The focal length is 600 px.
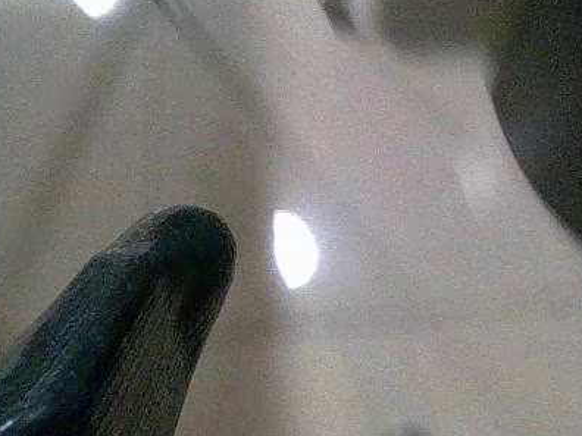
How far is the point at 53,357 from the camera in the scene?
66mm

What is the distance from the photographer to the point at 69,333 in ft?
0.224

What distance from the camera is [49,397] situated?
0.063 m

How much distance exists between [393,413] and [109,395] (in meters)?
0.622

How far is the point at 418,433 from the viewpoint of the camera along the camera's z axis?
2.091 ft

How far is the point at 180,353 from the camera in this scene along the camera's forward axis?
0.089m

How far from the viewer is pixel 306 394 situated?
66.1 cm

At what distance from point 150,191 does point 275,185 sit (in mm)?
149

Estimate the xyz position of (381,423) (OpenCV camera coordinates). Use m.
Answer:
(0.097, 0.219, 0.646)

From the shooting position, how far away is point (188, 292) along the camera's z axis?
90 millimetres

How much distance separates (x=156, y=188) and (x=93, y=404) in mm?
687

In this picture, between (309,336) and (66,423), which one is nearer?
(66,423)

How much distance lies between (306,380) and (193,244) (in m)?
0.597

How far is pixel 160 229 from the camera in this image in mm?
90

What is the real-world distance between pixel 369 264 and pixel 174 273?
612mm

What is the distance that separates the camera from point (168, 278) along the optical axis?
84 millimetres

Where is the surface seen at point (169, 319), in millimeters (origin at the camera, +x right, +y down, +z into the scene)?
(-16, 14, 84)

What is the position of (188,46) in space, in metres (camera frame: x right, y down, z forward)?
(-0.127, -0.215, 0.757)
